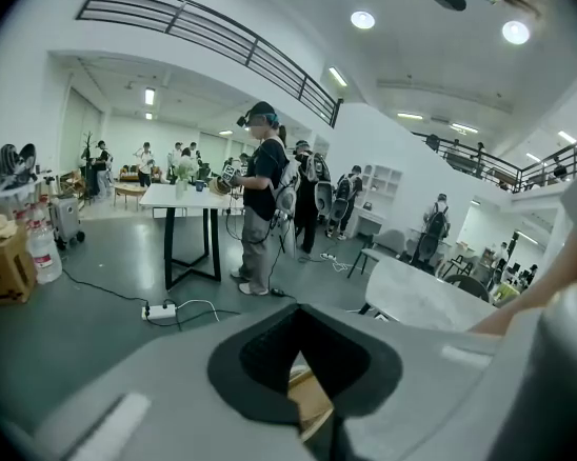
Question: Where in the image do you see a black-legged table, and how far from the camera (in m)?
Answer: 184,202, 0.91 meters

